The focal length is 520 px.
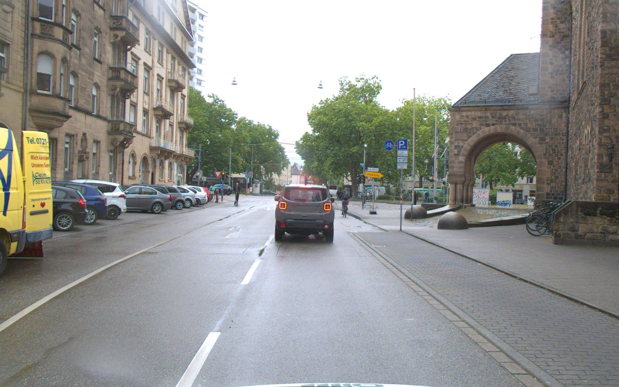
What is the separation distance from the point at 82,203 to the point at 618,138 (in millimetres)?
17529

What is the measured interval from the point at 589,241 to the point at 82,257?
528 inches

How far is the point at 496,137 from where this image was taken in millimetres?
38209

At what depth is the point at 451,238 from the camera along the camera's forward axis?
16.8 metres

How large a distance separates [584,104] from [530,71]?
1426cm

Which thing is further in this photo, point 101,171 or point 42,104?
point 101,171

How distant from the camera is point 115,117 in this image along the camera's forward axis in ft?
129

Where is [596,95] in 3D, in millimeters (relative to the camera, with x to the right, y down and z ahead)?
(9281, -2973, 17105)

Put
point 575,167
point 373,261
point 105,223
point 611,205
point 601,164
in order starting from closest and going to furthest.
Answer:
1. point 373,261
2. point 611,205
3. point 601,164
4. point 105,223
5. point 575,167

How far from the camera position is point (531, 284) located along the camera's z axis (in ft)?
29.0

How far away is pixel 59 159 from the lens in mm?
30170

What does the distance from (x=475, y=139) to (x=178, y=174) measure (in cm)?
3778

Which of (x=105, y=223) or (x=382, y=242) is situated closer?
(x=382, y=242)

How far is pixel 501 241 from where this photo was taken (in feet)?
51.6

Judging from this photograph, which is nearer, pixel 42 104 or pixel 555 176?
pixel 42 104

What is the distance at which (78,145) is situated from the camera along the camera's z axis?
32.6 metres

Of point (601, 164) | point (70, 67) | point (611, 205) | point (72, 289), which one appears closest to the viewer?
point (72, 289)

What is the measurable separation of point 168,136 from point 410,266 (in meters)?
47.3

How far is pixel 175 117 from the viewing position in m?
58.3

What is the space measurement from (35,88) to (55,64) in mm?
1587

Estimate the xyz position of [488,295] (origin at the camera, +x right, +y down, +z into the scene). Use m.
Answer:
(2.55, 1.46, 7.64)

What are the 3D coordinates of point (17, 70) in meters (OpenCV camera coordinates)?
(-14.50, -5.58, 25.45)

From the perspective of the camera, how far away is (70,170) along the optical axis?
105ft
